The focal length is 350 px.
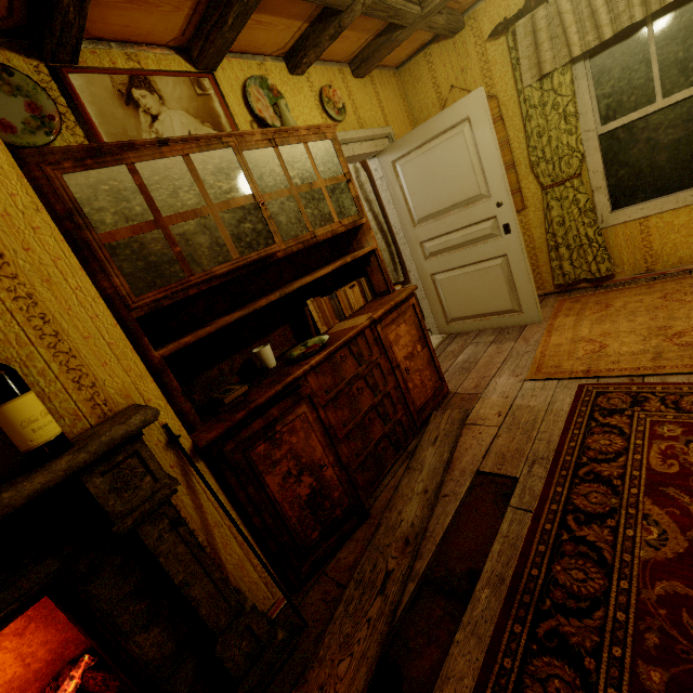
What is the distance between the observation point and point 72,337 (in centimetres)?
123

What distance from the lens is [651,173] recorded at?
3.08 m

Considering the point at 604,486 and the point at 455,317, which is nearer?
the point at 604,486

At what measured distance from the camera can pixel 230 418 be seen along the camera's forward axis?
158cm

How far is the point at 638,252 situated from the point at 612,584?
3.28 meters

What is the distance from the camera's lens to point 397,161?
3.47 m

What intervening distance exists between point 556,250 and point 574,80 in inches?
57.5

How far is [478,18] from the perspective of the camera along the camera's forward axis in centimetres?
323

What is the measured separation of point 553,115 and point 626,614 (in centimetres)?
371

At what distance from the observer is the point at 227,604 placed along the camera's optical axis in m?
1.39

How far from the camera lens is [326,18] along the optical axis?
7.88 feet

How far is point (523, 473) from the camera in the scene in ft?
6.08

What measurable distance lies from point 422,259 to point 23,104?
10.5 ft

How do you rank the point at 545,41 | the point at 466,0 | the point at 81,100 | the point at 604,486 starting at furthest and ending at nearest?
1. the point at 466,0
2. the point at 545,41
3. the point at 81,100
4. the point at 604,486

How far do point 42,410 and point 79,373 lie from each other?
205 mm

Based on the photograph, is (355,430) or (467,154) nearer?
(355,430)

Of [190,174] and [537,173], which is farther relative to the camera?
[537,173]

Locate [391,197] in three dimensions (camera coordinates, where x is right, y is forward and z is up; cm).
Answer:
(48, 367, 158)

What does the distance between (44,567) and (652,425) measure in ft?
8.67

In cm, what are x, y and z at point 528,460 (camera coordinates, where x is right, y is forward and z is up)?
(101, 192, -63)

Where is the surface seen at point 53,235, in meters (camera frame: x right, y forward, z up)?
(-1.03, 1.22, 0.39)

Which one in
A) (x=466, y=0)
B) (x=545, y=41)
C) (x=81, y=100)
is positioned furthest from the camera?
(x=466, y=0)

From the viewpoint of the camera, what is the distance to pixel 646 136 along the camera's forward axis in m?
2.99
